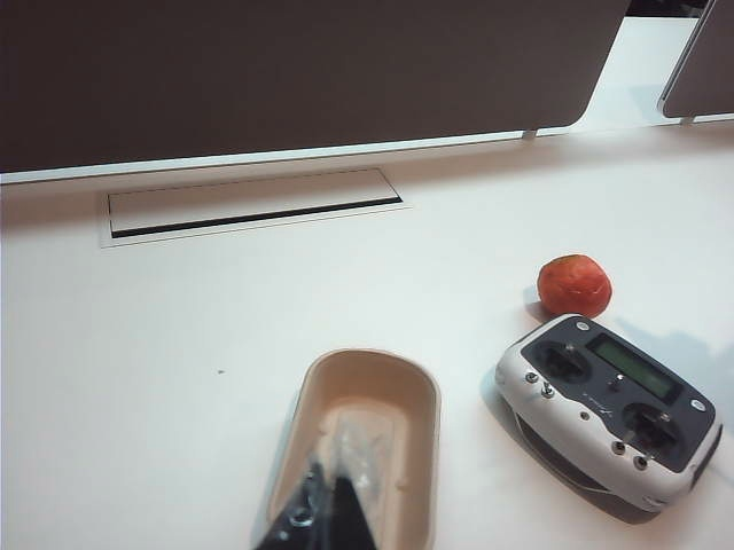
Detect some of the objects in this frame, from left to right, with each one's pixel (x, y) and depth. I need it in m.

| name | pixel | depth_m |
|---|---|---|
| dark gray partition panel | [86, 81] | 0.587 |
| beige plastic tray | [396, 402] | 0.465 |
| red apple | [571, 283] | 0.544 |
| dark gray partition panel | [702, 80] | 1.002 |

